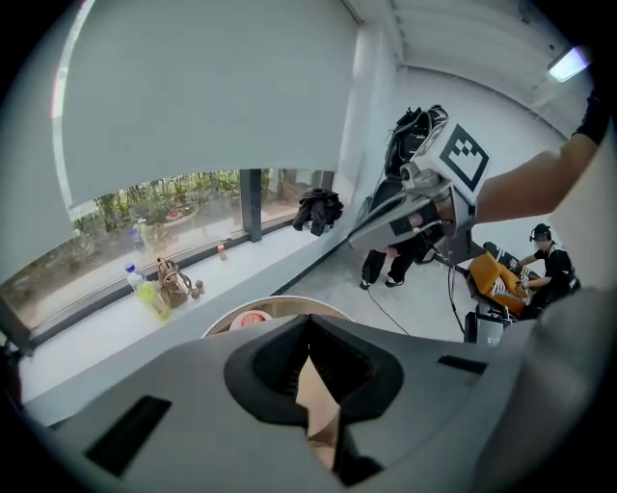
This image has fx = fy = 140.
From the camera's point of view, which is nearer: the spot at pixel (187, 259) or the spot at pixel (379, 298)? Reply in plain English. The spot at pixel (187, 259), it seems.
Compute the depth of the spot at pixel (286, 176) in camera coordinates. Reply in plain English. The depth is 117.6cm.
Figure out whether the spot at pixel (323, 253) or the spot at pixel (332, 142) is nearer the camera. Reply in plain English. The spot at pixel (332, 142), it seems.
